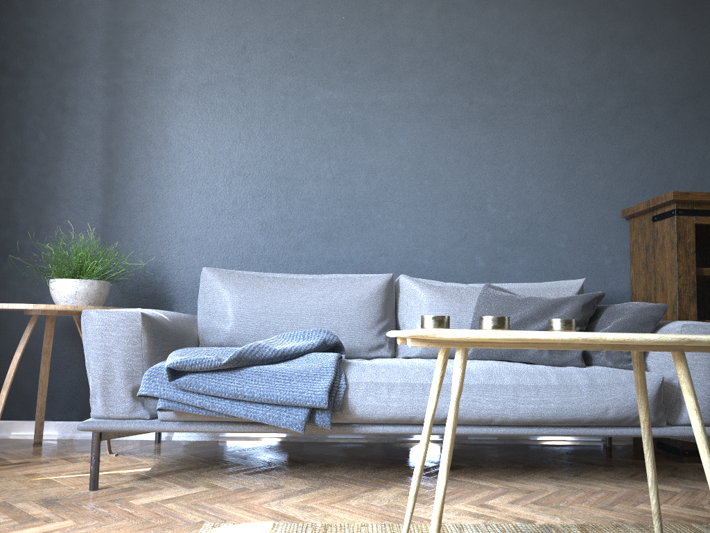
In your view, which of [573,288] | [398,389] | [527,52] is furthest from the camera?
[527,52]

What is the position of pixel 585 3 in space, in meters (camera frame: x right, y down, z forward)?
(1.21, -1.43, 3.23)

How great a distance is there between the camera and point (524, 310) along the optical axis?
2.43m

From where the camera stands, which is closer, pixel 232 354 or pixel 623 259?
pixel 232 354

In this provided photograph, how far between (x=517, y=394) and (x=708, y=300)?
1604 millimetres

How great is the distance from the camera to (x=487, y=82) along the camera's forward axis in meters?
3.16

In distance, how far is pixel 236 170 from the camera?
3.04m

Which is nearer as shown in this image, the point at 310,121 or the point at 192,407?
the point at 192,407

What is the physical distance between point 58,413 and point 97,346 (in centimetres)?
108

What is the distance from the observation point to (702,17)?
10.7 ft

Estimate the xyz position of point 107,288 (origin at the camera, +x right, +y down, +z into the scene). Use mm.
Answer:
(-1034, 50, 2565)

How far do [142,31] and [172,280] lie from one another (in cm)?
125

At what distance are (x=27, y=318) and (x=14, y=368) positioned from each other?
60cm

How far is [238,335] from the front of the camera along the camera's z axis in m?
2.58

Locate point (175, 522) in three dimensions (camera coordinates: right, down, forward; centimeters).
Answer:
(-50, 68, 169)

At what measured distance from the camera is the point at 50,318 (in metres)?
2.63

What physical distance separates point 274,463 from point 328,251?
1.06 meters

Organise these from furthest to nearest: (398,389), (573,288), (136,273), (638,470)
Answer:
(136,273) > (573,288) > (638,470) > (398,389)

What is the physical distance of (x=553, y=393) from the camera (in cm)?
210

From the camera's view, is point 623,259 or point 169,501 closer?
point 169,501

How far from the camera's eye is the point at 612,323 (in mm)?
2359

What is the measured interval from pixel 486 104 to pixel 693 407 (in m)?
2.15

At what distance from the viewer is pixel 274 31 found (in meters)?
3.11
